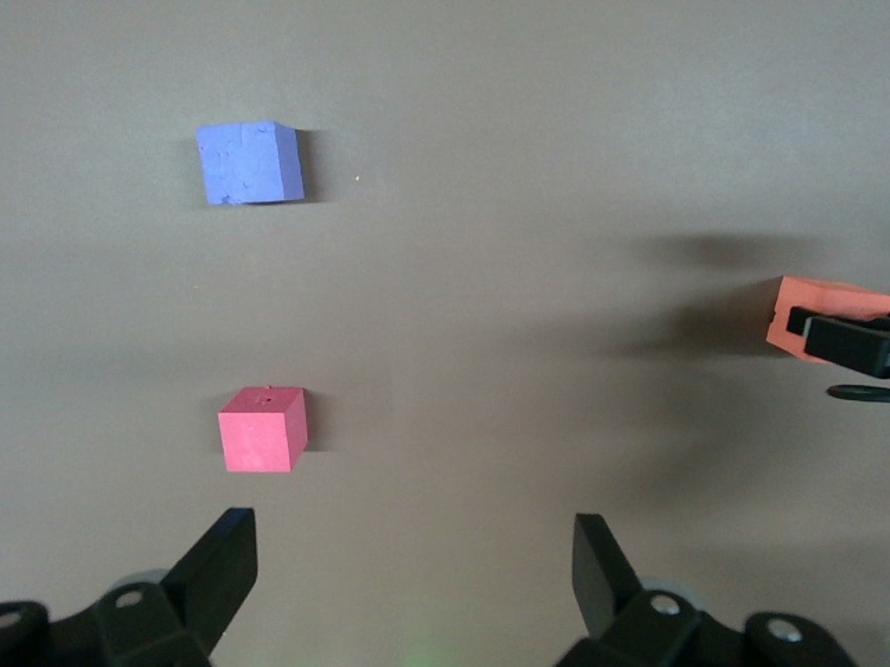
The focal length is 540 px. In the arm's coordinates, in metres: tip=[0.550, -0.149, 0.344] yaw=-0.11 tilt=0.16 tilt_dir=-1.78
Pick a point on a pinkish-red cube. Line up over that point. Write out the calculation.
Pinkish-red cube: pixel (264, 431)
Where the gripper would land: (443, 313)
Error right in the image: about -0.160 m
Error up in the image: about -0.092 m
Image right, in the arm's axes = (cos(yaw), sin(yaw)) = (cos(-0.11), sin(-0.11)) = (0.994, -0.110)
Image up, in the arm's axes = (-sin(yaw), cos(yaw)) = (0.110, 0.994)
Move = error right * image right + error up * image up = -0.160 * (0.994, -0.110) + (-0.092) * (0.110, 0.994) = (-0.169, -0.074) m
Target = tip + move = (0.550, -0.149) + (-0.169, -0.074) = (0.381, -0.223) m
Distance to move = sqrt((-0.169)^2 + (-0.074)^2) = 0.184 m
Lined up before the move (within 0.02 m)? 0.184 >= 0.02, so no
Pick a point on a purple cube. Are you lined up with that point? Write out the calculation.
Purple cube: pixel (248, 159)
Where the gripper would land: (443, 313)
Error right in the image: about -0.145 m
Error up in the image: about 0.138 m
Image right, in the arm's axes = (cos(yaw), sin(yaw)) = (cos(-0.11), sin(-0.11)) = (0.994, -0.110)
Image up, in the arm's axes = (-sin(yaw), cos(yaw)) = (0.110, 0.994)
Move = error right * image right + error up * image up = -0.145 * (0.994, -0.110) + 0.138 * (0.110, 0.994) = (-0.129, 0.153) m
Target = tip + move = (0.550, -0.149) + (-0.129, 0.153) = (0.421, 0.004) m
Distance to move = sqrt((-0.129)^2 + 0.153^2) = 0.200 m
Lined up (within 0.02 m)? 0.200 >= 0.02, so no
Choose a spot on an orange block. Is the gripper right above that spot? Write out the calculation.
Orange block: pixel (839, 299)
Where the gripper would land: (443, 313)
Error right in the image: about 0.325 m
Error up in the image: about 0.018 m
Image right, in the arm's axes = (cos(yaw), sin(yaw)) = (cos(-0.11), sin(-0.11)) = (0.994, -0.110)
Image up, in the arm's axes = (-sin(yaw), cos(yaw)) = (0.110, 0.994)
Move = error right * image right + error up * image up = 0.325 * (0.994, -0.110) + 0.018 * (0.110, 0.994) = (0.325, -0.018) m
Target = tip + move = (0.550, -0.149) + (0.325, -0.018) = (0.875, -0.167) m
Distance to move = sqrt(0.325^2 + (-0.018)^2) = 0.325 m
Lined up (within 0.02 m)? 0.325 >= 0.02, so no
